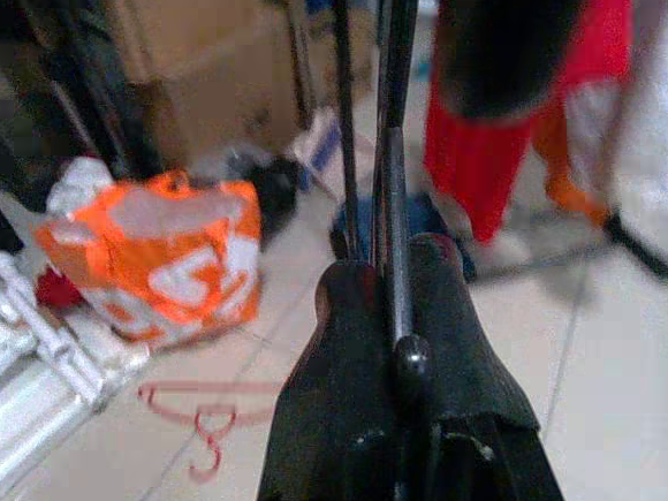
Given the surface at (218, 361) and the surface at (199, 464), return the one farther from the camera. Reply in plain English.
Of the surface at (218, 361) and the surface at (199, 464), the one sitting further away is the surface at (218, 361).
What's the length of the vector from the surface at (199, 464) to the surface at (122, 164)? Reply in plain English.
The direct distance between the surface at (199, 464) and the surface at (122, 164) works out to 25.1 inches.
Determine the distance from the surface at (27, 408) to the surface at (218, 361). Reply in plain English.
The Euclidean distance from the surface at (27, 408) to the surface at (218, 361) measures 14.4 inches.
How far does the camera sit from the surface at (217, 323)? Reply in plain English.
Relative to the camera, the surface at (217, 323) sits at a depth of 37.4 inches.
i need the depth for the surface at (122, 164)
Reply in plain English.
From the look of it, the surface at (122, 164) is 40.3 inches from the camera.
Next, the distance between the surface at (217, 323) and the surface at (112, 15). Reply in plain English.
The surface at (217, 323) and the surface at (112, 15) sit about 24.6 inches from each other.
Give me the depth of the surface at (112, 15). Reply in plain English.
The surface at (112, 15) lies at roughly 35.3 inches from the camera.
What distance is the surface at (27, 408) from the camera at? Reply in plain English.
The distance between the lens and the surface at (27, 408) is 36.0 inches.
